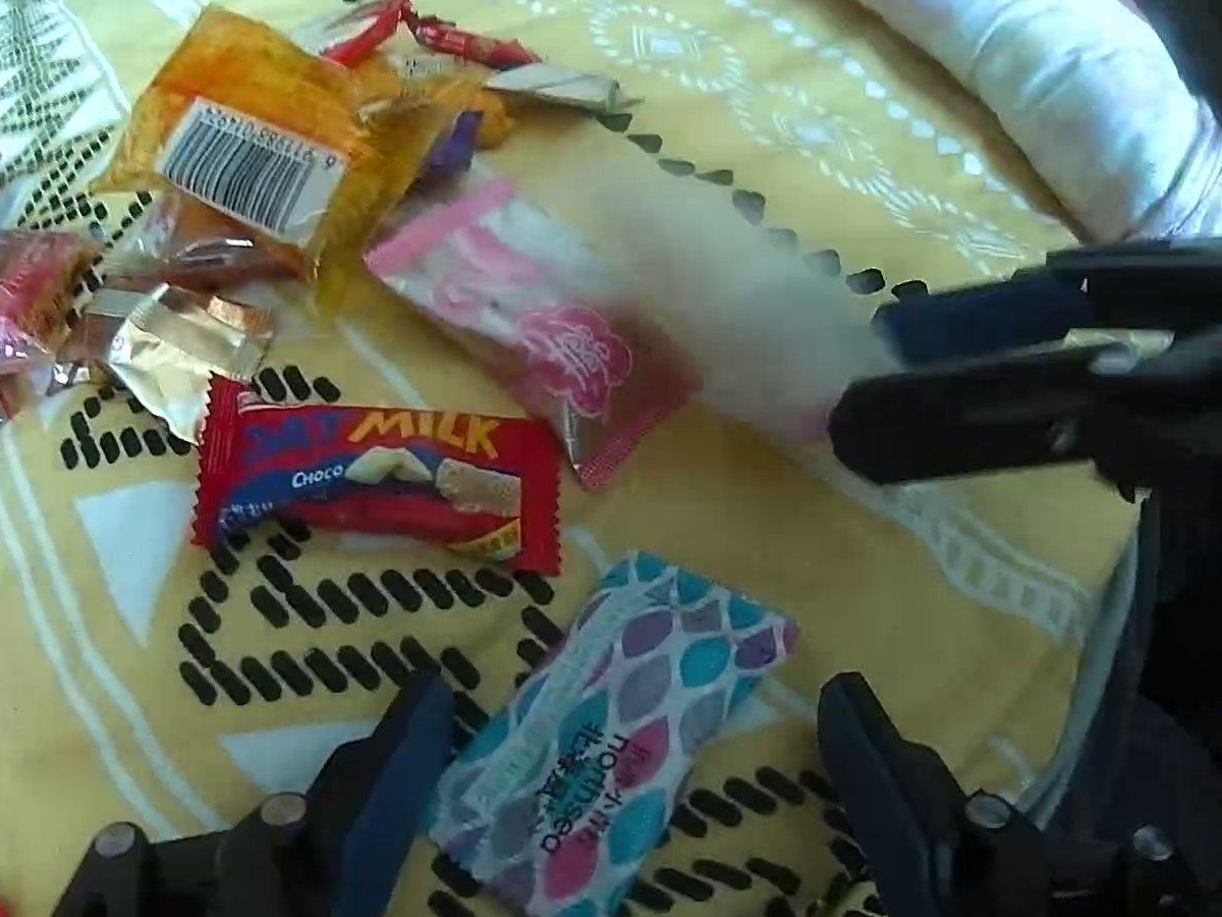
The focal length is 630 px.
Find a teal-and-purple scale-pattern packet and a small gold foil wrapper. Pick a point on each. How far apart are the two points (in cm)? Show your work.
Teal-and-purple scale-pattern packet: pixel (556, 801), depth ≈ 10.0 cm
Small gold foil wrapper: pixel (177, 360), depth ≈ 11.1 cm
Gap across the image ≈ 12.4 cm
Depth gap = 11.1 − 10.0 = 1.1 cm
Distance = √(gap across the image² + depth gap²) = √(12.4² + 1.1²) = 12.4 cm
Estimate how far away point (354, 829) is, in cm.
7.0
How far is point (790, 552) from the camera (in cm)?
13.1
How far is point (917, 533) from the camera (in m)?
0.137
